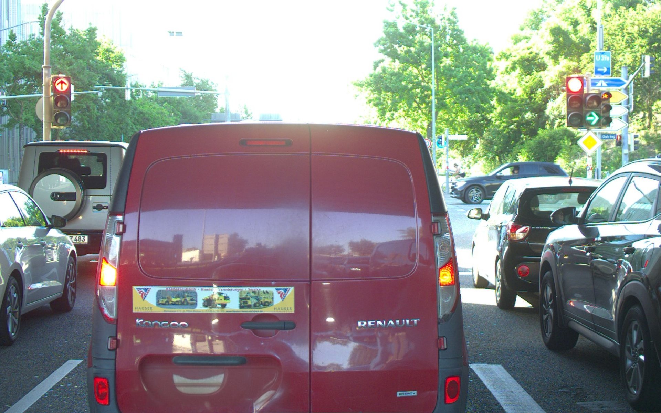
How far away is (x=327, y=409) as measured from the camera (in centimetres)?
506

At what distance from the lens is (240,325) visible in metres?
5.05

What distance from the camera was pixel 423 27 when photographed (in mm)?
73796

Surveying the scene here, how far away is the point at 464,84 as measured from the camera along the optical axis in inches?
2769

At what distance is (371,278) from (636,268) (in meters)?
2.66

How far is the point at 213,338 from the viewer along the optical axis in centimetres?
506

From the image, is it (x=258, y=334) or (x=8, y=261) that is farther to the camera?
(x=8, y=261)

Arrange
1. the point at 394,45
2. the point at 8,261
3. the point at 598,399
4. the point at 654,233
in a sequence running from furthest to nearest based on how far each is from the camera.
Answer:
1. the point at 394,45
2. the point at 8,261
3. the point at 598,399
4. the point at 654,233

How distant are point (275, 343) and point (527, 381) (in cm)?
422

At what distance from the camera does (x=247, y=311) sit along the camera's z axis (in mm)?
5068

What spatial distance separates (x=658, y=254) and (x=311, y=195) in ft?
10.1

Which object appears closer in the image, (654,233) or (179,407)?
(179,407)

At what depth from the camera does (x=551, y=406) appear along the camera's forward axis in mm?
7914

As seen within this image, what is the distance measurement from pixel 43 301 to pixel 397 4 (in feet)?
217

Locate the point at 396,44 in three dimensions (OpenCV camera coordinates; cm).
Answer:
(429, -979, 7388)

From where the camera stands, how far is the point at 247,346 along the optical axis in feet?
16.6

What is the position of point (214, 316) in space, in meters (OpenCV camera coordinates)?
(-0.49, 0.49, 5.11)

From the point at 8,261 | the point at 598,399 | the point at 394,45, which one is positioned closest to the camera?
the point at 598,399

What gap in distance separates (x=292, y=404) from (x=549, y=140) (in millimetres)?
75152

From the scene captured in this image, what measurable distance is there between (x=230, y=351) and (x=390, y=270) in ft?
2.53

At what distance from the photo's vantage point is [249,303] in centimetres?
509

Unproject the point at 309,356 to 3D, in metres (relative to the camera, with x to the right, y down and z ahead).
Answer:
(-0.08, 0.65, 5.03)
